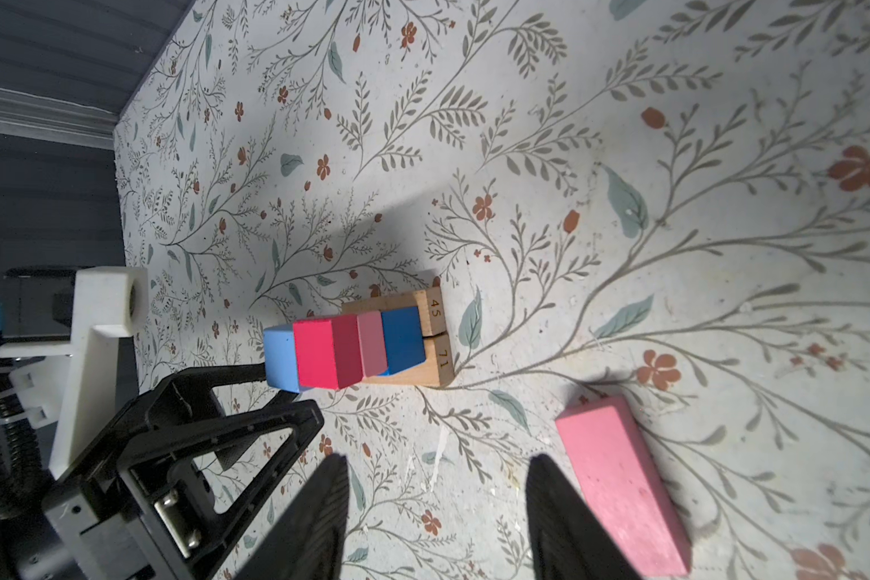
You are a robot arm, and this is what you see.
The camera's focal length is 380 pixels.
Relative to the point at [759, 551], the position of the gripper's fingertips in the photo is higher.
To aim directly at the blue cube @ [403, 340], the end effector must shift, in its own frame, down.
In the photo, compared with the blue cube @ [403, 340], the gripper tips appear lower.
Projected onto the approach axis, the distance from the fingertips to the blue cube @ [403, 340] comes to 10.1 centimeters.
